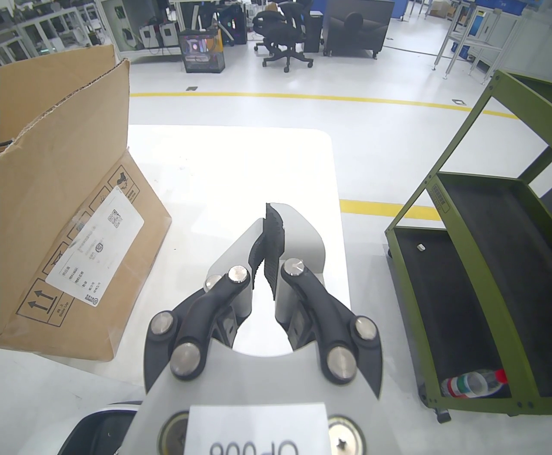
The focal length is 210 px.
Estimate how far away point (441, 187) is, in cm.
63.4
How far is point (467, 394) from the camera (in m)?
0.491
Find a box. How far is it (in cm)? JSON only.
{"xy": [85, 225], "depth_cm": 22.0}
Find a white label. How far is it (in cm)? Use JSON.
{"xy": [83, 272], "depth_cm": 22.3}
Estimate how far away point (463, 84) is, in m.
2.233
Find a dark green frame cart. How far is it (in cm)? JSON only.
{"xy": [478, 261], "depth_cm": 50.4}
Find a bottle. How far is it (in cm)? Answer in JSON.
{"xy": [460, 389], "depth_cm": 51.7}
